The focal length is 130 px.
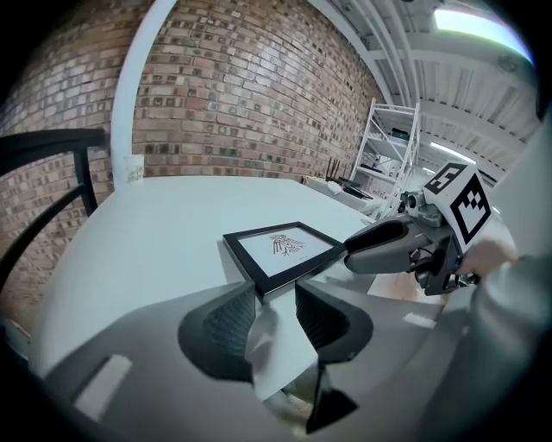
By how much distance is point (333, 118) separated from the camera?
3.312ft

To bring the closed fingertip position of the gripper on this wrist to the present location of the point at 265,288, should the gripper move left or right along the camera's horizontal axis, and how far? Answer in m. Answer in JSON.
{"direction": "left", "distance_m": 0.019}

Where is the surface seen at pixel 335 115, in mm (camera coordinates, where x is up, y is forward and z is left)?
(1027, 1003, -579)

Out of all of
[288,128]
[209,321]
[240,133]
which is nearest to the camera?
[209,321]

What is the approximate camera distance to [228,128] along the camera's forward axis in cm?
63.1

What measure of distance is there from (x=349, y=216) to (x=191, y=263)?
462 mm

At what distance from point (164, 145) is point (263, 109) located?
2.003 feet

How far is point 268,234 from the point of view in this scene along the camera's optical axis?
7.90 inches

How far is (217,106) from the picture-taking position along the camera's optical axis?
1.750 ft

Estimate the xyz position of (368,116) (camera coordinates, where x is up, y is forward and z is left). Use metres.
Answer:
(1.406, 1.269, -1.250)

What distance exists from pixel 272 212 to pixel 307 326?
24.6 cm

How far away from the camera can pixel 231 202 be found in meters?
0.31

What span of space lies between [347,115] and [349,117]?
0.07 metres

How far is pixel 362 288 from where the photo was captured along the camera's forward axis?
0.15 meters

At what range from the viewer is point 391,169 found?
74.04 inches

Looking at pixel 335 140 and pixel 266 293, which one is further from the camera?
pixel 335 140

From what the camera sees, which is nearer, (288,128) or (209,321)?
(209,321)

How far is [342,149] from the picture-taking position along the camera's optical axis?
4.318 feet

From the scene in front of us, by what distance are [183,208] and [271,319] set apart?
25.7 cm

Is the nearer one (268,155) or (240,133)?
(240,133)

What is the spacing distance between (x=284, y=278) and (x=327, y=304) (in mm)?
69

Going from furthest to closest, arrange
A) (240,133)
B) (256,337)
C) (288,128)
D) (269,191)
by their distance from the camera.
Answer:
(288,128) > (240,133) > (269,191) > (256,337)

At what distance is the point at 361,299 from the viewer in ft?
0.21

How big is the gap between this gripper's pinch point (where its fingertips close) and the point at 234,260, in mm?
75

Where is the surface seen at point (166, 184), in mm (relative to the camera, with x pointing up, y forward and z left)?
(114, 330, 347)

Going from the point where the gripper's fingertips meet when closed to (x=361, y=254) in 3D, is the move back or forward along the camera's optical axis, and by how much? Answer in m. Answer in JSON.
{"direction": "forward", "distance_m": 0.023}

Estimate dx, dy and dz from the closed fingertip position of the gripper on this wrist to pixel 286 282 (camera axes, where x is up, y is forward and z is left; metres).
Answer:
(-0.013, 0.022, -0.003)
